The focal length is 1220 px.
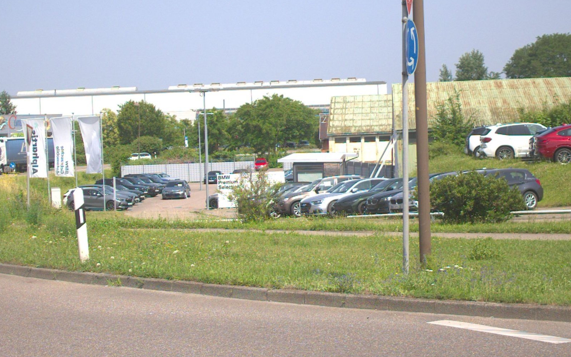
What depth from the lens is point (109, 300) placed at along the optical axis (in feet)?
42.9

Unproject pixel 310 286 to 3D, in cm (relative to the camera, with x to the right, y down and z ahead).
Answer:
(25, 110, 1260)

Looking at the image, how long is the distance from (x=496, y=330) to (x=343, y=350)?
1579 mm

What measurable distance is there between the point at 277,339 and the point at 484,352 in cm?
174

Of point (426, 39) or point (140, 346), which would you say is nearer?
point (140, 346)

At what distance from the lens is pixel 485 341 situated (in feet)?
31.6

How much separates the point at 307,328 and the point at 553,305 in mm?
2201

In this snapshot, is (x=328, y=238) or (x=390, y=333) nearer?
(x=390, y=333)

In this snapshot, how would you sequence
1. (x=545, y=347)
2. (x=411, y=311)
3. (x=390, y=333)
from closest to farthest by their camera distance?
(x=545, y=347) → (x=390, y=333) → (x=411, y=311)

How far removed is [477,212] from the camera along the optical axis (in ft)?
90.0

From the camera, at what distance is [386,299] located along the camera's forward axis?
11.8 m

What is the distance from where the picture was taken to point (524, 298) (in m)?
11.1

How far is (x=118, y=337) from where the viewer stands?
1037cm

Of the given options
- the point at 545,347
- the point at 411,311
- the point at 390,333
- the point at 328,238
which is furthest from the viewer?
the point at 328,238

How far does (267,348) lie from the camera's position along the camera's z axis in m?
9.55

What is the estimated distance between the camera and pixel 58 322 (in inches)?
448

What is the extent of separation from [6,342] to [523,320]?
4467 mm

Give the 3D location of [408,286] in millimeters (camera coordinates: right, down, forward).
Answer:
(1247, 1093, 12459)

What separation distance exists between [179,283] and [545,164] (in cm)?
3592

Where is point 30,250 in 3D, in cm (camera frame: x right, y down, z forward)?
(-378, 106, 1803)

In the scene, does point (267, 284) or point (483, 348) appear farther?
point (267, 284)

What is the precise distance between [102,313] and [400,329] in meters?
3.21

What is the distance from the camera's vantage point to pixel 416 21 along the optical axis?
41.3 feet
